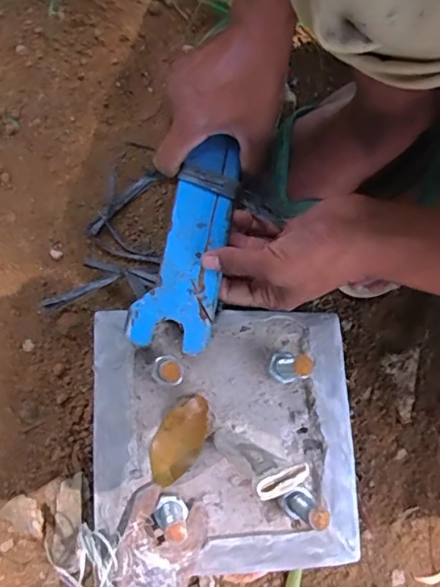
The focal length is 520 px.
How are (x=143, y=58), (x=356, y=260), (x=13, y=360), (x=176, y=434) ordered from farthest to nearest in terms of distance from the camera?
1. (x=143, y=58)
2. (x=13, y=360)
3. (x=176, y=434)
4. (x=356, y=260)

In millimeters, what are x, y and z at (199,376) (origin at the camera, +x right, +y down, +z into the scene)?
(-17, 66, 424)

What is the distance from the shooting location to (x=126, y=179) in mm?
523

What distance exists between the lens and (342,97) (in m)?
0.527

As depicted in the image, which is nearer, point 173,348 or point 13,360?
point 173,348

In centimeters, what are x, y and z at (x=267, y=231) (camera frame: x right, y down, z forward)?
(4.2, -5.4, 45.5)

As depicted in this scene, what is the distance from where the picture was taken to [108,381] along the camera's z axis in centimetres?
41.2

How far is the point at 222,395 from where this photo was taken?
425 millimetres

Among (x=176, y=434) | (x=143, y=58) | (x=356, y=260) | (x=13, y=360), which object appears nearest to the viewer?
(x=356, y=260)

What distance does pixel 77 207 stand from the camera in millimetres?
516

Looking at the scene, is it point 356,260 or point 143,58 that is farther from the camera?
point 143,58

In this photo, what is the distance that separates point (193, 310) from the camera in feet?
1.369

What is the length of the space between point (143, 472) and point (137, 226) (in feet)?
0.777

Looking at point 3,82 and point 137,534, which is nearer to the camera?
point 137,534

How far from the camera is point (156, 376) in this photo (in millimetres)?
408

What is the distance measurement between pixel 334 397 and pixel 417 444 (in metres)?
0.131

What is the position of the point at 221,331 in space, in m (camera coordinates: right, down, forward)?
(0.001, 0.031, 0.433)

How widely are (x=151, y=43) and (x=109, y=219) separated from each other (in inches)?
8.08

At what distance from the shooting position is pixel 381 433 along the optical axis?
0.507m

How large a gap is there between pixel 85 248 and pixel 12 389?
0.496 ft

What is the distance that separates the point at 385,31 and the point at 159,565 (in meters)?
0.363

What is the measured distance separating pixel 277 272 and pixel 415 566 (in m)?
0.306

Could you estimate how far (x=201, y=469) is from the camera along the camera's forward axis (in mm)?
414
